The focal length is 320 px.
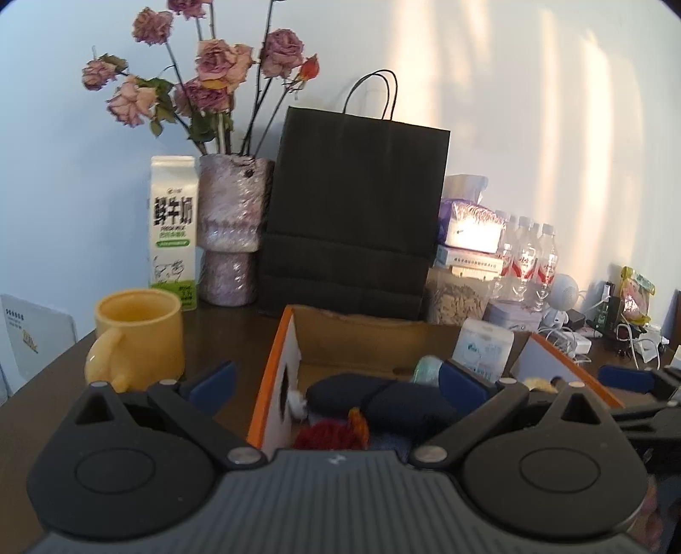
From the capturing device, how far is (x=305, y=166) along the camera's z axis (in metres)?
0.453

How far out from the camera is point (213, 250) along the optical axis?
1.536ft

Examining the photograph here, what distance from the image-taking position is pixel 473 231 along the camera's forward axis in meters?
0.452

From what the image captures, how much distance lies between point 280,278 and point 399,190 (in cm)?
22.7

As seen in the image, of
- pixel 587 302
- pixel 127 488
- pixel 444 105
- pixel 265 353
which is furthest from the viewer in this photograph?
pixel 587 302

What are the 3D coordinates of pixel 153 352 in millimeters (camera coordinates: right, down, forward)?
(-175, 64, 260)

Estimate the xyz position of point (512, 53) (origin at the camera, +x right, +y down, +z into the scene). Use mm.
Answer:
(382, -504, 479)

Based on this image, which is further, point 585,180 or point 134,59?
point 585,180

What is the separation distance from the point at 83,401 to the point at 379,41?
2.197 feet

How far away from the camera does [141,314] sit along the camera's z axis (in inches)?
12.29

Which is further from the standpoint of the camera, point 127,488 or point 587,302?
point 587,302

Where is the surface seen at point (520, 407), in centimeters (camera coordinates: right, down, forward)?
(5.4, 3.6, 7.8)

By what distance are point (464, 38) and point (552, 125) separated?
27.3 centimetres

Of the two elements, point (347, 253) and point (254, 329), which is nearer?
point (254, 329)

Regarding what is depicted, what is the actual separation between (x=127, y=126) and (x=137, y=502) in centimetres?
73.2

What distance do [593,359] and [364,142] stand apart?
0.598 m

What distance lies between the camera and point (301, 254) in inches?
19.12

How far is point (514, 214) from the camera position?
582 mm

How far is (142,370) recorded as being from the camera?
25.6 centimetres

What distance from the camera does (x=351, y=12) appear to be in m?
0.458

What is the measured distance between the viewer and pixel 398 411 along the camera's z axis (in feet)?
0.744

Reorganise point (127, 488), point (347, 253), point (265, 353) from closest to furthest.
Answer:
point (127, 488) → point (265, 353) → point (347, 253)

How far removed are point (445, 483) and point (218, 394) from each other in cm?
9.2
